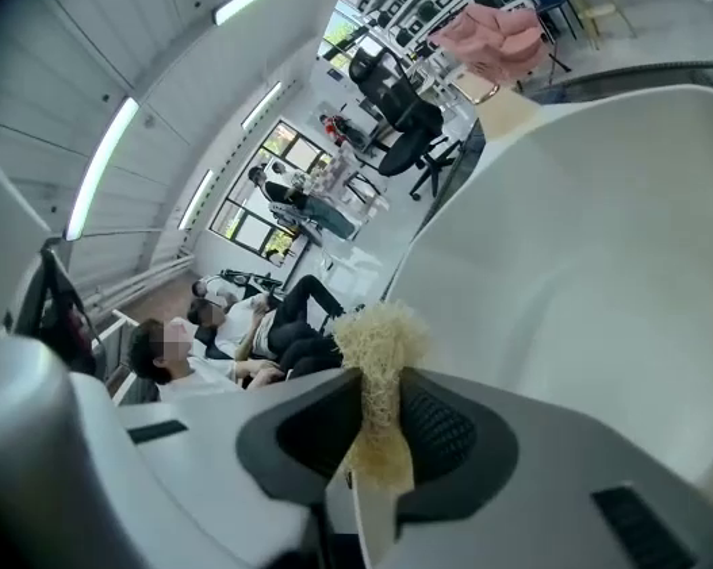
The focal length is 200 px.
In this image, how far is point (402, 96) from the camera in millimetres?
1073

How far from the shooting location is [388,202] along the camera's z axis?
7.504 feet

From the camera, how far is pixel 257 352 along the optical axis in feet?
4.931

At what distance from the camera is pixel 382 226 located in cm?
218.7

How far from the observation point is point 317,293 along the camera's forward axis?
1.686 m

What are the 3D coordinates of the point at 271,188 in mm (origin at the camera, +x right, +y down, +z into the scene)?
(-1045, -1129, 2254)

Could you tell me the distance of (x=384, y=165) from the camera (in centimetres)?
143.2

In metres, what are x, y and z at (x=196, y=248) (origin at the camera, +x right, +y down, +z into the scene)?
(-4.146, -0.869, 4.646)

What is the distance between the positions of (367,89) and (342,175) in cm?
113.3

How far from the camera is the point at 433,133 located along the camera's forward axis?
105.6 cm

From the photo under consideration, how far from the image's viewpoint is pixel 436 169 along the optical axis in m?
1.374

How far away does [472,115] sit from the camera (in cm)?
148.1

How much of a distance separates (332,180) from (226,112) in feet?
8.355

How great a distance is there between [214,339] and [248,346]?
336 millimetres

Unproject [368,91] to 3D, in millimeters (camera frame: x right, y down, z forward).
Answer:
(48, -1499, 1210)

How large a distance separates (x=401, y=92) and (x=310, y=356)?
174.1 centimetres

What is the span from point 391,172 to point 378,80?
0.711 meters

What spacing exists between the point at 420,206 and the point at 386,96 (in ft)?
3.074
